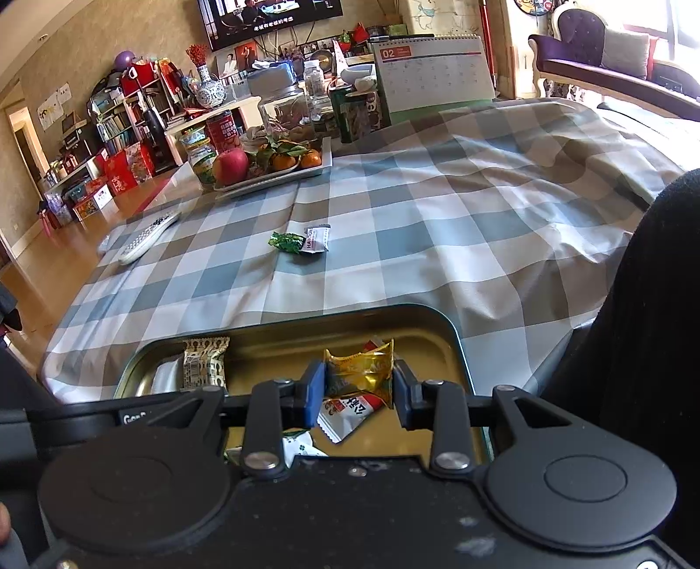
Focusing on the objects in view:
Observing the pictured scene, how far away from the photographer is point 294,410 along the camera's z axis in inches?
3.59

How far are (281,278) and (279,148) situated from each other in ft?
1.085

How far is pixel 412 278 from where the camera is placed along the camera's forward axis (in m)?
0.334

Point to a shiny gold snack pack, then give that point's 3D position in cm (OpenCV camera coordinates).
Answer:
(361, 372), at (0.1, 3.4, 12.8)

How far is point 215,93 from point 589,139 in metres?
2.746

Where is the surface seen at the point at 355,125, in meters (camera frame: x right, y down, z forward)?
(-0.008, -0.344, 0.631)

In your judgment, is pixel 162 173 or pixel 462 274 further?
pixel 162 173

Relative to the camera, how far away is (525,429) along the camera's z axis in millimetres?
63

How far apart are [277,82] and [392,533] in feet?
2.522

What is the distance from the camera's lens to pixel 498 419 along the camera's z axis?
3.00 inches

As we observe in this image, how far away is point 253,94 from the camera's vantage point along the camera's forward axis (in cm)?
61.1

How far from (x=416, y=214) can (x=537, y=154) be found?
11.55 inches

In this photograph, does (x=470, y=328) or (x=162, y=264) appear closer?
(x=470, y=328)

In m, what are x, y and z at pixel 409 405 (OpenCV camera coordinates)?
(0.015, 0.035, 0.092)

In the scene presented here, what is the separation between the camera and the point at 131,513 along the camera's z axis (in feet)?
0.111

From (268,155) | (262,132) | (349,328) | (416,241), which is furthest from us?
(262,132)

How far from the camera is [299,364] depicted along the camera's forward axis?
0.861 feet

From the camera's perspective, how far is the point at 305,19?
211.3 cm
